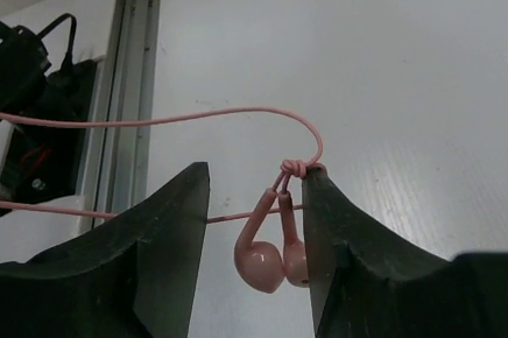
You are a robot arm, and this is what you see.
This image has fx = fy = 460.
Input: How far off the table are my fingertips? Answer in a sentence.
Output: The drop is 21.6 cm.
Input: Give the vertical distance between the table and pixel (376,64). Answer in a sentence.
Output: It's 0.0 cm up.
